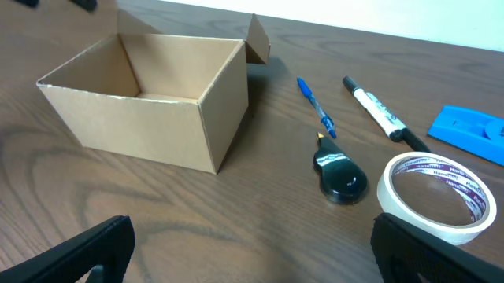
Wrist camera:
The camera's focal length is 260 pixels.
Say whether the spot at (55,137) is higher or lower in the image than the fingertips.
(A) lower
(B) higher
B
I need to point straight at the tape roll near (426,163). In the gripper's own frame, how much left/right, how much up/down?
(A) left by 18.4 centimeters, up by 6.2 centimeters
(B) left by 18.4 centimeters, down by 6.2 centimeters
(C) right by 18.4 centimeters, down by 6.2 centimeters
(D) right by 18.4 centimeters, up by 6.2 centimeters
C
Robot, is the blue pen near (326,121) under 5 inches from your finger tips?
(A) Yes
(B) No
B
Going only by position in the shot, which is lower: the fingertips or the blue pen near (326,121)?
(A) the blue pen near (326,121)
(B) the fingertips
B
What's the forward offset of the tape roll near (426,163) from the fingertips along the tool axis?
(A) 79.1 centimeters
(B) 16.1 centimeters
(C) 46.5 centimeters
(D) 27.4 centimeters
B
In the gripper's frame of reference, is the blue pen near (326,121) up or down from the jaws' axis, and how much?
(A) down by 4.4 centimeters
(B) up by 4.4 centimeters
A
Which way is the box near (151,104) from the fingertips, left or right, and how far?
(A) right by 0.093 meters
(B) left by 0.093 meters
B
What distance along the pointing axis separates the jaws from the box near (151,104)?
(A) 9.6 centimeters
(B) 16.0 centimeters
B
